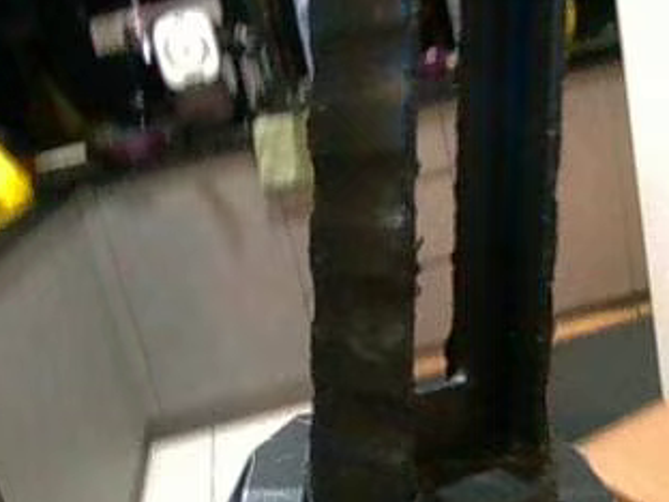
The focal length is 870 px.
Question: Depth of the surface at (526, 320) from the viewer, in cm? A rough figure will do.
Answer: Approximately 7 cm.

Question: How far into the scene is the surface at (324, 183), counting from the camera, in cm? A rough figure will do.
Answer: The depth is 7 cm.

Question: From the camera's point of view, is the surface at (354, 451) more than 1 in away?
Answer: yes

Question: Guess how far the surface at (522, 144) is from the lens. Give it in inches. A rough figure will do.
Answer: 3 in, roughly.

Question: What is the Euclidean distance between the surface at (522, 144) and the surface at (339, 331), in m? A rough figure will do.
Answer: They're about 0.02 m apart.

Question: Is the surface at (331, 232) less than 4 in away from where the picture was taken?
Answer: yes

